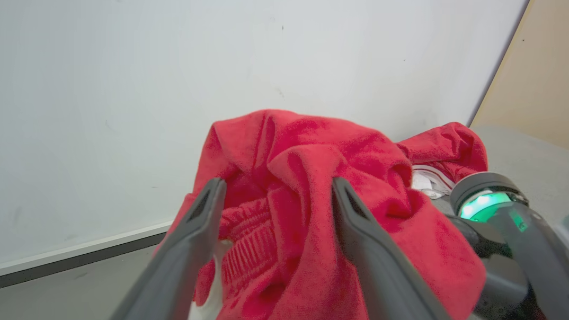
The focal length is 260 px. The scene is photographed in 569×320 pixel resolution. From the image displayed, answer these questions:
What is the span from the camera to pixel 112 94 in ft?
1.536

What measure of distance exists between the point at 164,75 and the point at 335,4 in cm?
47.2

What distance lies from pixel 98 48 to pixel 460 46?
4.267 ft

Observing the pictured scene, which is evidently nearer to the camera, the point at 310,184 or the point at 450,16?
the point at 310,184

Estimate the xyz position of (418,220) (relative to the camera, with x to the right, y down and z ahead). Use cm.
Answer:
(5.4, 2.4, 10.9)

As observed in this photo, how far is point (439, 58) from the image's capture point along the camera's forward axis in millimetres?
1041

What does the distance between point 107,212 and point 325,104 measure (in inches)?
26.14

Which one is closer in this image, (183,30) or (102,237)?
(183,30)

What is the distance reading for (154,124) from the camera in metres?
0.543

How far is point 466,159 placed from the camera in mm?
493

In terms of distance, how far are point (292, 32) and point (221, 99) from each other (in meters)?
0.246

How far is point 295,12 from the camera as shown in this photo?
2.007 ft

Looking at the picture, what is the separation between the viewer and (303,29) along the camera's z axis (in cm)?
64.6

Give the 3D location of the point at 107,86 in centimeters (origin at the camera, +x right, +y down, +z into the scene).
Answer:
(-33.3, -13.9, 45.6)

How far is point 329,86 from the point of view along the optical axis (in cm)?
79.7

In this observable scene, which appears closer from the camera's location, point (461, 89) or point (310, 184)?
point (310, 184)

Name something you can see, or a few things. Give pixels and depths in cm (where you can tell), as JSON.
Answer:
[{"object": "beige panel", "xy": [561, 58]}, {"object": "white wall", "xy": [143, 43], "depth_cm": 45.8}, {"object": "pale grey seat", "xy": [530, 158], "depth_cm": 71.2}, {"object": "red garment", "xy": [302, 154], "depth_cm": 10.0}]

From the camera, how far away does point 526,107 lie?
124.1 centimetres
